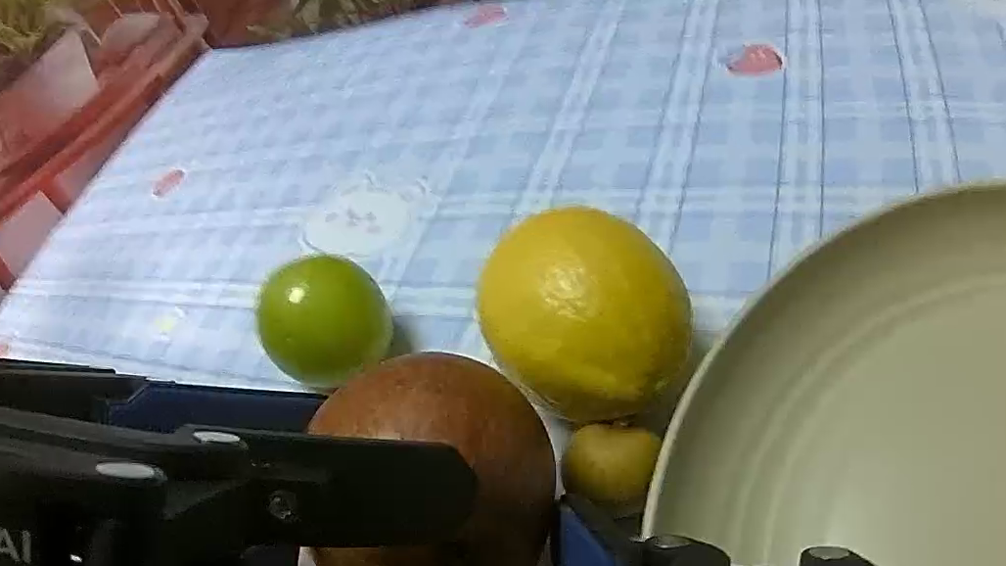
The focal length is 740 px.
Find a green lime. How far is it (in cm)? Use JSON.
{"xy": [325, 320], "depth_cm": 23.6}
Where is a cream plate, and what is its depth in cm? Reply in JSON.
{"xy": [963, 418], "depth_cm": 14.9}
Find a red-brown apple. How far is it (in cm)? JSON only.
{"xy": [509, 481], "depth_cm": 12.7}
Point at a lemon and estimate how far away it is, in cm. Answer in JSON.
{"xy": [581, 309], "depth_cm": 17.7}
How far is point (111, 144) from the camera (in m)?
0.866
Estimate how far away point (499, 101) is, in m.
0.334
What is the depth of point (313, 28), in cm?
95.2
